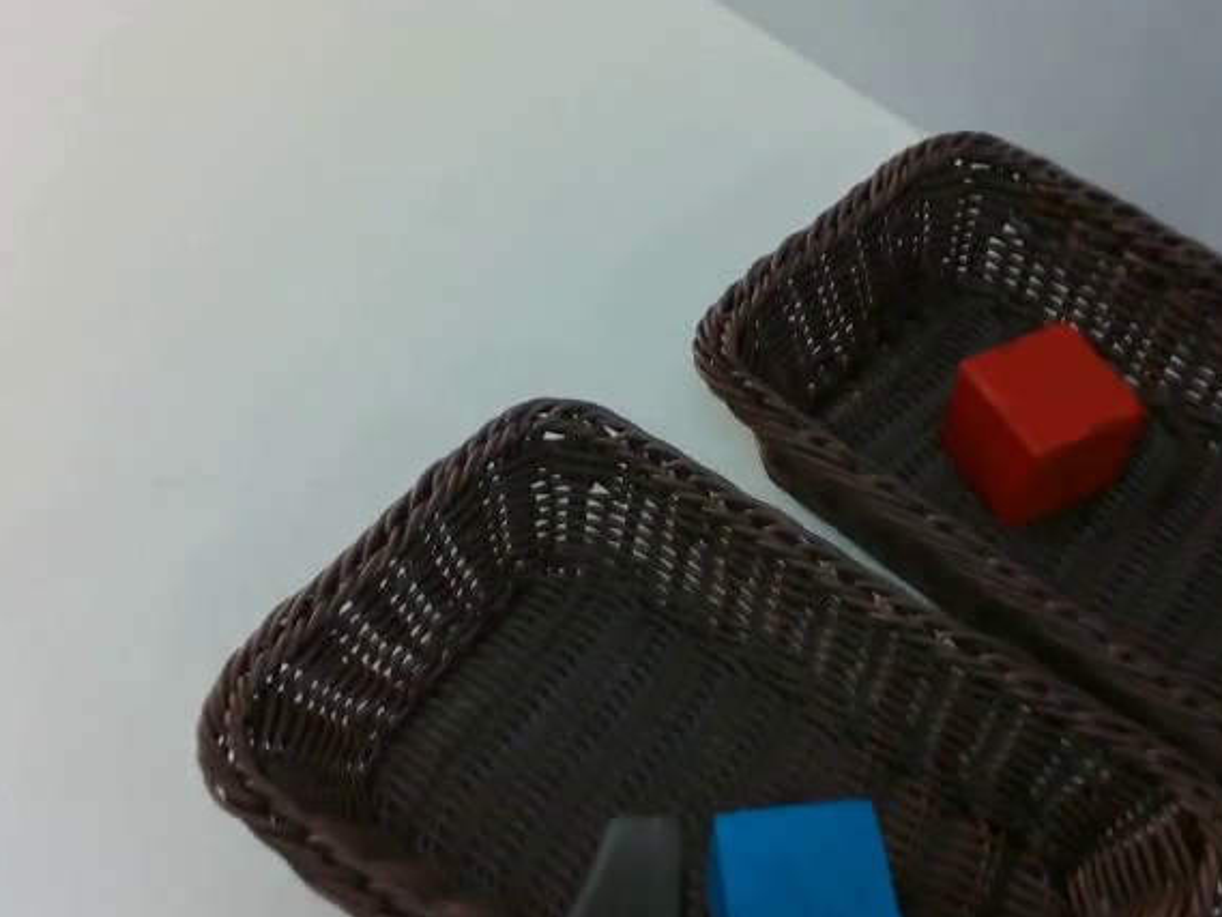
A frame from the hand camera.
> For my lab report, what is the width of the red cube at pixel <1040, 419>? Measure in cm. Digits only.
6.7
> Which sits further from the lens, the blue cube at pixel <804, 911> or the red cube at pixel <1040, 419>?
red cube
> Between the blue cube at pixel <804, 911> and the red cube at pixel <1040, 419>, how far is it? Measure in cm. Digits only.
20.6
